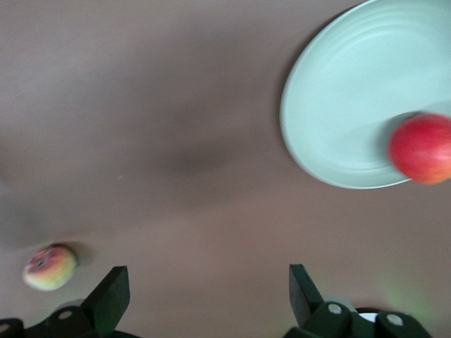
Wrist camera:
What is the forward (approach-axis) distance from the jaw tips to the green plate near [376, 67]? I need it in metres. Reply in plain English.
Along the gripper's pointing direction, the green plate near [376, 67] lies ahead of the fingertips by 0.152 m.
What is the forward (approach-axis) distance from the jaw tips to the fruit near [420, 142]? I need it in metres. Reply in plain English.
Along the gripper's pointing direction, the fruit near [420, 142] lies ahead of the fingertips by 0.131 m.
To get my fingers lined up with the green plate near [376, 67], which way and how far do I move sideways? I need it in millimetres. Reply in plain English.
To be in line with the green plate near [376, 67], the fingertips should slide 177 mm right.
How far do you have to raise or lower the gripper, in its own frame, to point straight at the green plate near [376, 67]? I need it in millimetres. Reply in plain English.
The up/down move of the end effector in its own frame that lines it up with the green plate near [376, 67] is 157 mm up.
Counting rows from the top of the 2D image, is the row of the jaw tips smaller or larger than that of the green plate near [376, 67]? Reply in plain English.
The row number is larger for the jaw tips.
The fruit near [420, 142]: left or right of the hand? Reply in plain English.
Measured against the claw, the fruit near [420, 142] lies right.
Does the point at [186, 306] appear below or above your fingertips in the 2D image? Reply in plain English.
The point at [186, 306] appears below the fingertips in the 2D image.
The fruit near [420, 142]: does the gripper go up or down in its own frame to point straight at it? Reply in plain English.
In the end effector's frame, pointing straight at the fruit near [420, 142] requires the gripper to move up.
